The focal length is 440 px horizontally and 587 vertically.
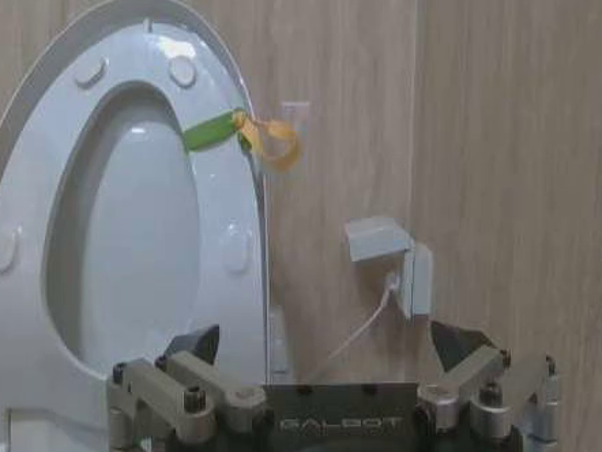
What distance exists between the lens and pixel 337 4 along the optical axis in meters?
0.90

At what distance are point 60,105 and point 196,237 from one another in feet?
0.75

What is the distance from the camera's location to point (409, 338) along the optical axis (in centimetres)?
92.3

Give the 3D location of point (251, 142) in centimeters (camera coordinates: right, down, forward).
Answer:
(-6.5, -8.4, 58.1)

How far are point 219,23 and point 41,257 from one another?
49.3 cm

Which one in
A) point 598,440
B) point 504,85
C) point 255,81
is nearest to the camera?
point 598,440

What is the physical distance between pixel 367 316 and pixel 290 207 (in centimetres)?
24.2

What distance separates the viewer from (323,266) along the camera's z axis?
3.087 feet

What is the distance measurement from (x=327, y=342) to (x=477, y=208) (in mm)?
426

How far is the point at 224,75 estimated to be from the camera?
2.028 ft

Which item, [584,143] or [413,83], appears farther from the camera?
[413,83]

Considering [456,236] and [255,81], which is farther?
[255,81]

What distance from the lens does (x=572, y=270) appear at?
0.43 meters

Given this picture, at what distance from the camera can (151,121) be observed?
638mm

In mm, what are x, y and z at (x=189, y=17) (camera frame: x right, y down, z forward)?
(-163, -231, 636)

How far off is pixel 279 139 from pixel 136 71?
212 millimetres

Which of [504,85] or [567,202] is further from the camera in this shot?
[504,85]

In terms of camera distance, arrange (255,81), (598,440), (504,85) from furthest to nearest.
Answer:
(255,81) → (504,85) → (598,440)

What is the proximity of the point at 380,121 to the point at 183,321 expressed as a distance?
0.52 metres

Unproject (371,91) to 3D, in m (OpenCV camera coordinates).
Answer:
(0.150, -0.215, 0.919)

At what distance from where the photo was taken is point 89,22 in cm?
62.4

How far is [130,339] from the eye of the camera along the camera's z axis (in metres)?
0.64

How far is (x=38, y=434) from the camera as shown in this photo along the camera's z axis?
58.6 cm
